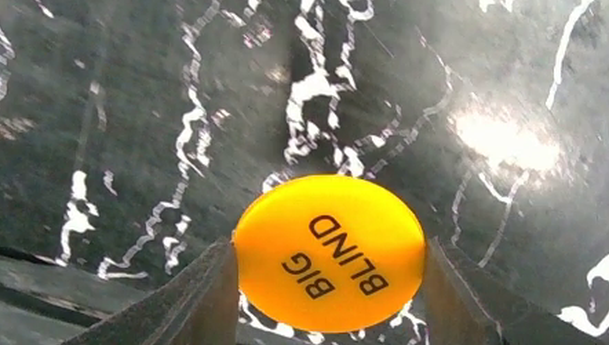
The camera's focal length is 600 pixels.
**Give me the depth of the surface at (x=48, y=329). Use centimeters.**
28cm

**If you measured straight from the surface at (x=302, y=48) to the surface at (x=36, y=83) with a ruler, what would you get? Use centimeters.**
10cm

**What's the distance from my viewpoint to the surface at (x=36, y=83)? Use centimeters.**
23cm

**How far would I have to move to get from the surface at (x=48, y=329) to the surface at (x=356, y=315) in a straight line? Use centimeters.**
18cm

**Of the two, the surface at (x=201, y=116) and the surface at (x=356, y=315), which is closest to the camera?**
the surface at (x=356, y=315)

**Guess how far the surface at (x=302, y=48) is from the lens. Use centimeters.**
21cm

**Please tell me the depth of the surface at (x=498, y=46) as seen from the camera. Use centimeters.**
21cm

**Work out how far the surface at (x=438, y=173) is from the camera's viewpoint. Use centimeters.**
22cm

